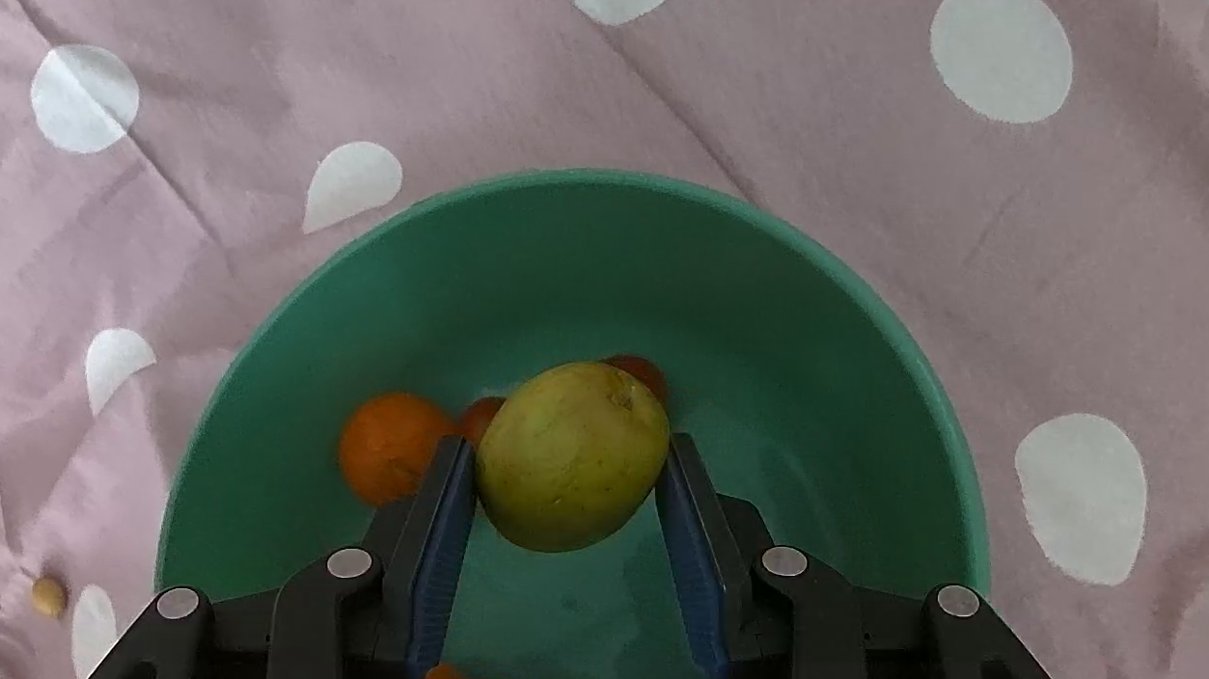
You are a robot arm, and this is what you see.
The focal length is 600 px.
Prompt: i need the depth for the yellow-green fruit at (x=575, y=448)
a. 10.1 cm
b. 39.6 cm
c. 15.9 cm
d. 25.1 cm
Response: a. 10.1 cm

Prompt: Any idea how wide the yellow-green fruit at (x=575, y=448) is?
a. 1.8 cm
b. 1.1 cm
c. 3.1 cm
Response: c. 3.1 cm

